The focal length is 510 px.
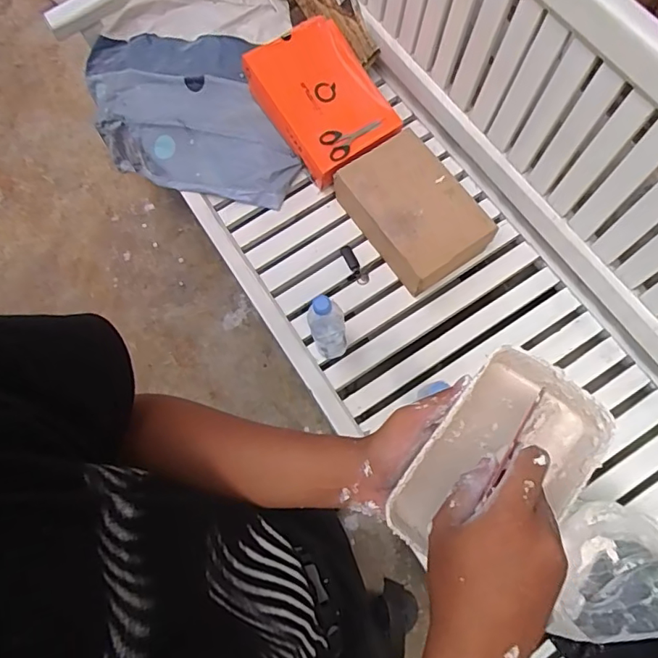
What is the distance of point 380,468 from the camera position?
1.334ft

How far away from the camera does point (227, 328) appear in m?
1.592

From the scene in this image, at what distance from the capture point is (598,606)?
888 millimetres

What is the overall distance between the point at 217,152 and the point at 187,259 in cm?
51.0

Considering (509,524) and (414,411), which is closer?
(509,524)

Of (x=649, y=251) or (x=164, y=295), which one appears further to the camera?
(x=164, y=295)

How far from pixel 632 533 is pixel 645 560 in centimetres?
14.2

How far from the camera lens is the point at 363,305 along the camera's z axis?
3.752ft

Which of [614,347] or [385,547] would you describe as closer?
[614,347]

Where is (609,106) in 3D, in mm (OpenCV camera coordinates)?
(462, -365, 836)

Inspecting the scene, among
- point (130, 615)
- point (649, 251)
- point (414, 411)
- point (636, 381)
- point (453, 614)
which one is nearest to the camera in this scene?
point (130, 615)

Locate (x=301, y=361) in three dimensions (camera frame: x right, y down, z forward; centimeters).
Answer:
(-6.1, 7.2, 110.3)

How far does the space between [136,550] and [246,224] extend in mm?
1023

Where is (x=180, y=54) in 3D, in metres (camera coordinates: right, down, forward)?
(-0.388, -0.718, 1.332)

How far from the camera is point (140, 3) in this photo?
53.27 inches

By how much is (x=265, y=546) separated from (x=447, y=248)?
0.777 m

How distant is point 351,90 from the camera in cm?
116.2

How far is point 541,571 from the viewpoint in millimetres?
292

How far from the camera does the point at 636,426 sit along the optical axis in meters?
1.023

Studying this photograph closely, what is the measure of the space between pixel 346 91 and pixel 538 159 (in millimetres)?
455

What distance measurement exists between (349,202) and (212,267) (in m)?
0.671

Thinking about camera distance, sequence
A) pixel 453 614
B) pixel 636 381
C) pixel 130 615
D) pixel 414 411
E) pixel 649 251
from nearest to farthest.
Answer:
pixel 130 615 → pixel 453 614 → pixel 414 411 → pixel 649 251 → pixel 636 381

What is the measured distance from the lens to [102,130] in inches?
56.37
